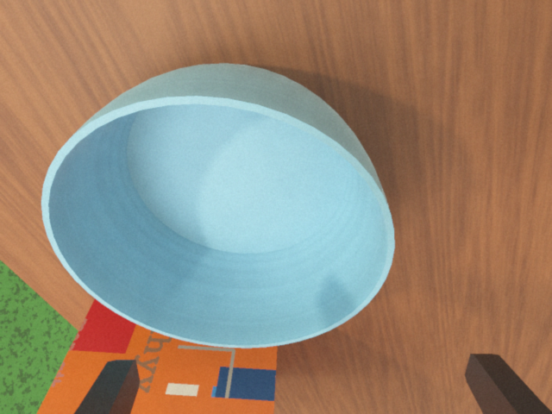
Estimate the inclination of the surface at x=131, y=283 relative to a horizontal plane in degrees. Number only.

85

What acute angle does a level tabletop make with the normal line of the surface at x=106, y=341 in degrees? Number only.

0

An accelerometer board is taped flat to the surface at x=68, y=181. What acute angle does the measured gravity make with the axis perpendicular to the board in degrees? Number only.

86

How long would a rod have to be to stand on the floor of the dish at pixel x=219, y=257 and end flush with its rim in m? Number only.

0.05

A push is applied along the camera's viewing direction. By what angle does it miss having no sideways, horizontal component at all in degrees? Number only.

40

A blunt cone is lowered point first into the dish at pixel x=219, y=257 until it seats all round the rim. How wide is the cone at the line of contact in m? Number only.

0.11

